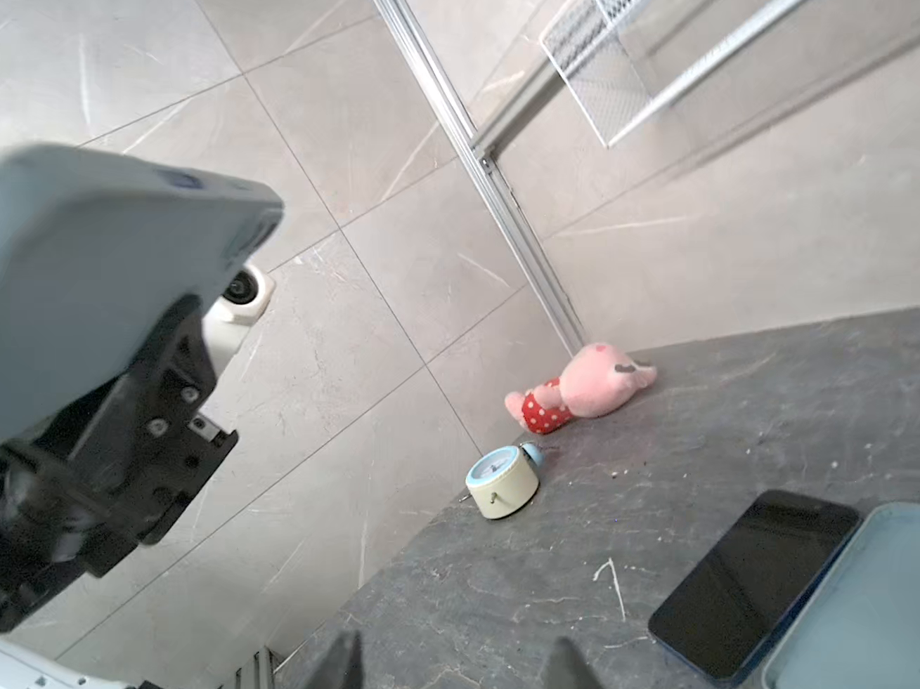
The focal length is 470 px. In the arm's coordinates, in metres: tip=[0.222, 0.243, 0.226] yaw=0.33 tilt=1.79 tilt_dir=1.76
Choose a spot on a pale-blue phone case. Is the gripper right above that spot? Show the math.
Pale-blue phone case: at (27, 294)
Going straight down, the gripper lands: below the picture
Offset right in the picture ~ -0.026 m
Offset up in the picture ~ 0.001 m
Picture right, in the arm's axes = (cos(yaw), sin(yaw)) = (cos(0.33), sin(0.33)) = (0.946, 0.324)
Picture up, in the arm's axes = (-sin(yaw), cos(yaw)) = (-0.324, 0.946)
Move = offset right * picture right + offset up * picture up = -0.026 * (0.946, 0.324) + 0.001 * (-0.324, 0.946) = (-0.025, -0.007) m
New position = tip + move = (0.222, 0.243) + (-0.025, -0.007) = (0.197, 0.236) m
Distance to move = sqrt((-0.025)**2 + (-0.007)**2) = 0.026 m
Lined up (within 0.02 m)? 0.026 >= 0.02, so no
